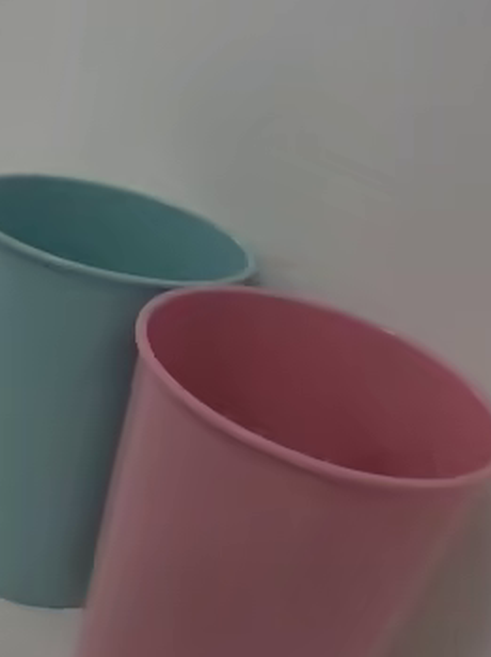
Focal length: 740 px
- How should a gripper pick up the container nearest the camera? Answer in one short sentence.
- Pinch its rim gently, with one finger inside and one outside the wall.
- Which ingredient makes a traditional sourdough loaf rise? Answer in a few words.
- A fermented sourdough starter
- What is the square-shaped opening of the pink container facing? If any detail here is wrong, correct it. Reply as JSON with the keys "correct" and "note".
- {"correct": false, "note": "The pink container's opening is round, not square, and it faces upward."}
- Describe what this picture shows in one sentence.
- Two open, round, tapered containers, one pink and one teal, stand close together against a plain pale background.
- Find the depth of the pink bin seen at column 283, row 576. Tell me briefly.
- The pink bin seen at column 283, row 576 appears at a camera distance of 10.7 inches.
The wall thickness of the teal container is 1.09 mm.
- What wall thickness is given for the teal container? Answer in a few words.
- 1.09 mm
